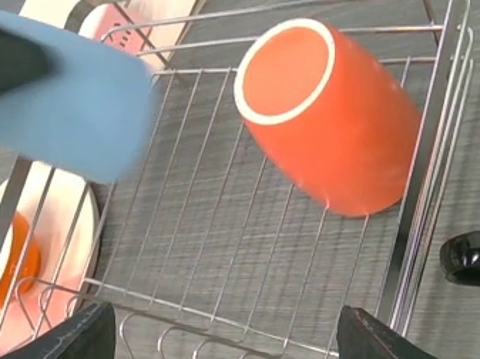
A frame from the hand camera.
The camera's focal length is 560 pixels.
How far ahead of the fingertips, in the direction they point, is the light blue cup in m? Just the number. 0.143
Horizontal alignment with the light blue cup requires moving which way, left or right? left
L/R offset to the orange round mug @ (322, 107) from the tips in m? right: 0.044
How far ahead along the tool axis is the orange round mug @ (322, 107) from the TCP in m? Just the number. 0.138
